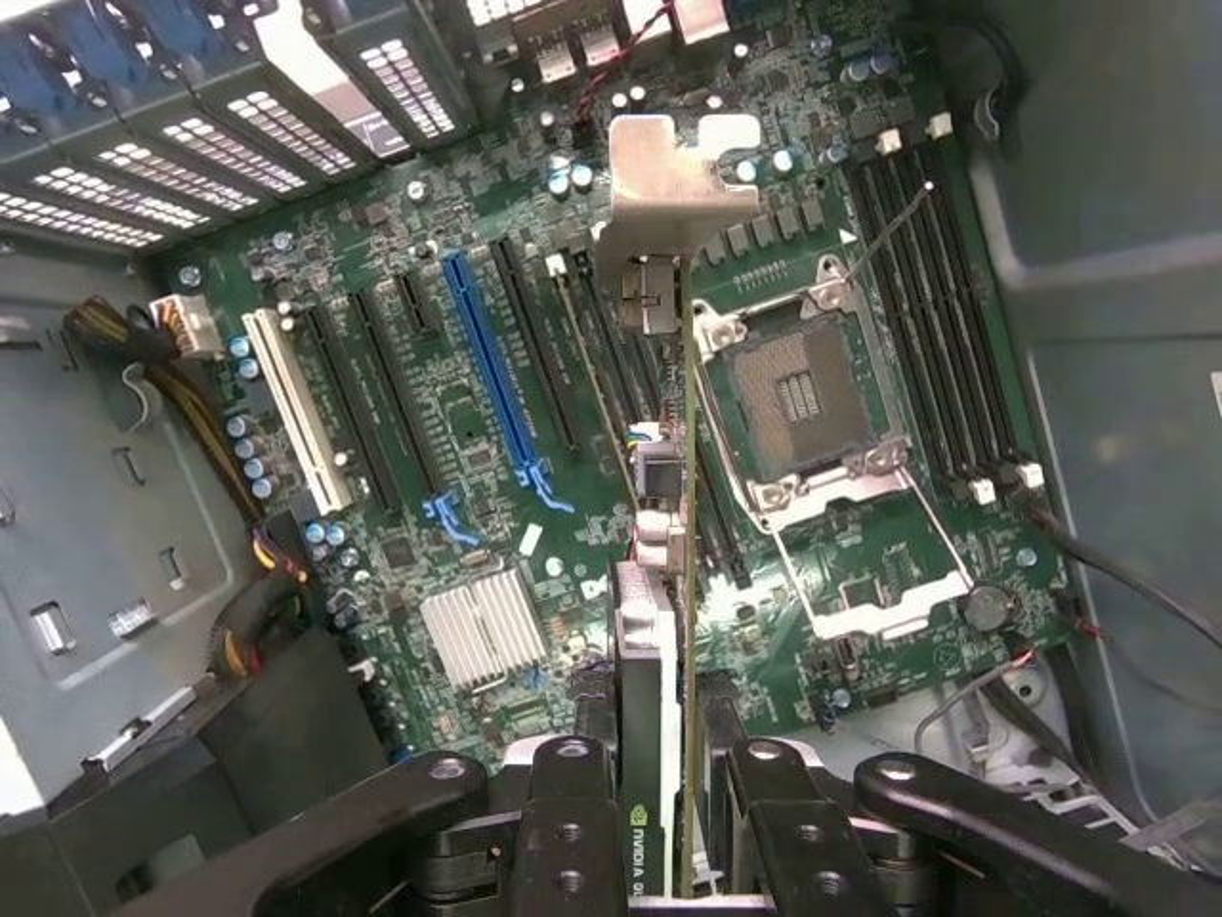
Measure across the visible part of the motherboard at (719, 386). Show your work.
Actual size: about 30.6 cm
Opposite edges: (310, 546), (991, 280)
Size in pixels = sqrt((991 - 310)^2 + (546 - 280)^2) = 731 px
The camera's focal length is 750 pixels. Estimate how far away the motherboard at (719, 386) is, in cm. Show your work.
Distance from the camera = focal length * actual size / size in pixels = 750 * 30.6 / 731 = 31.4 cm
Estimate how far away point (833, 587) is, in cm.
32.7
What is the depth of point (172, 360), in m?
0.27
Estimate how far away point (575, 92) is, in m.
0.29
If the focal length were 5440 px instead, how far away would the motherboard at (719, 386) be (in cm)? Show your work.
Distance from the camera = focal length * actual size / size in pixels = 5440 * 30.6 / 731 = 227.7 cm
